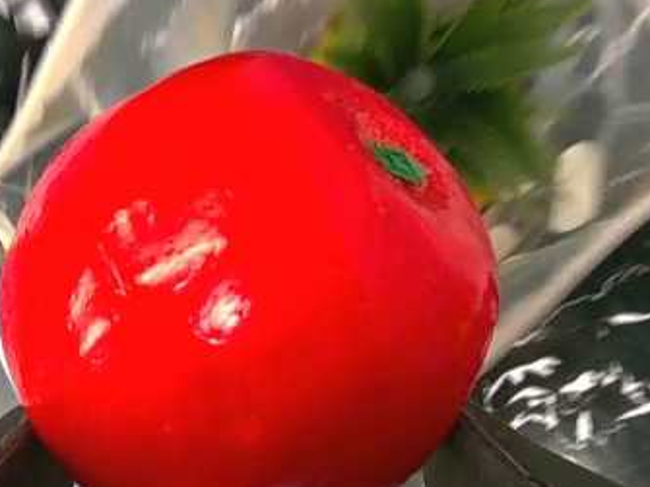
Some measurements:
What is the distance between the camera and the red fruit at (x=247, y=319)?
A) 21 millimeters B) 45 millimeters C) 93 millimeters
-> C) 93 millimeters
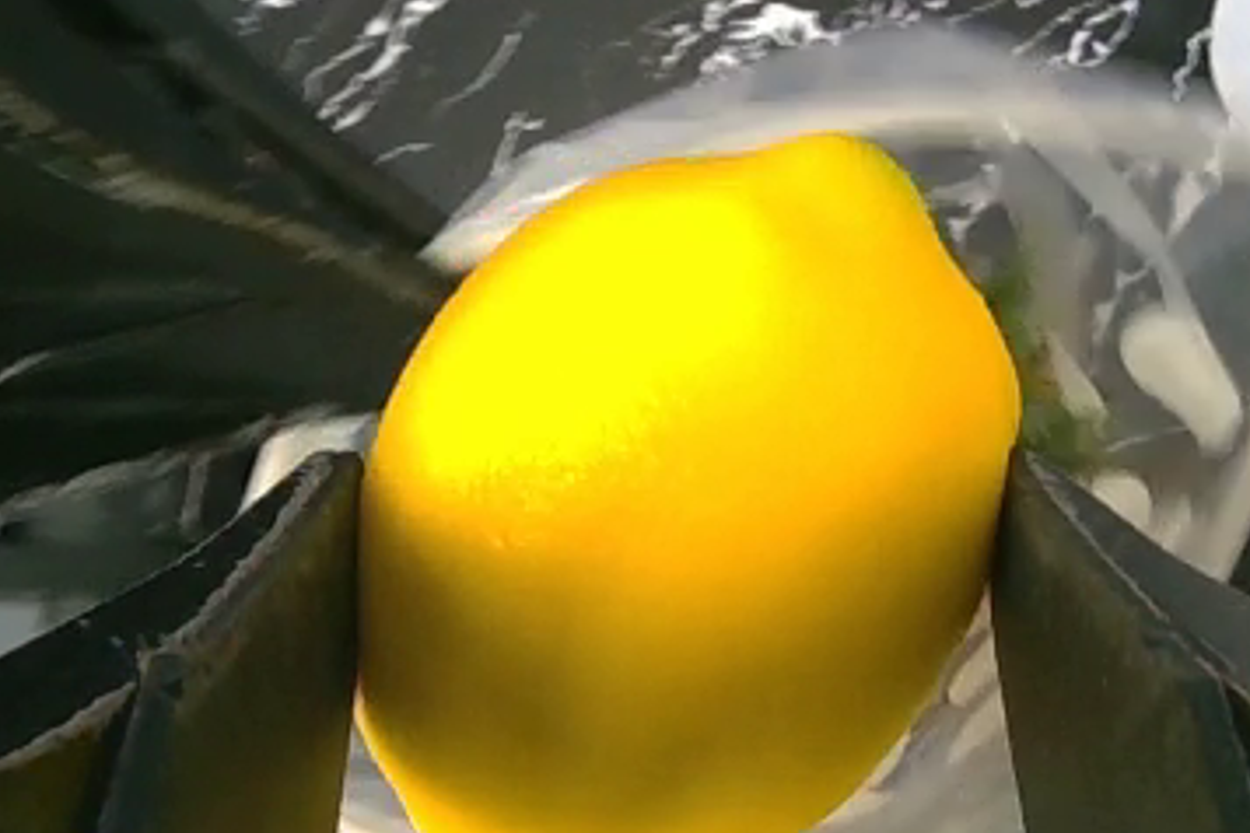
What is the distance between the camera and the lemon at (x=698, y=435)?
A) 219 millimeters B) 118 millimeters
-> B) 118 millimeters
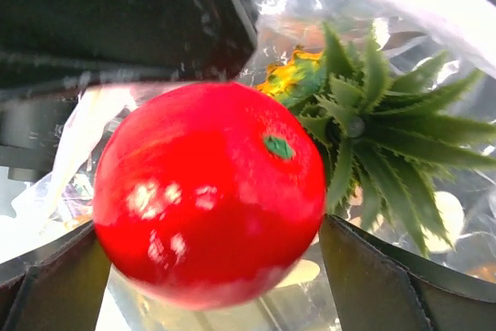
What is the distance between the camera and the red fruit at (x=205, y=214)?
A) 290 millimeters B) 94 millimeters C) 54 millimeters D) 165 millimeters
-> B) 94 millimeters
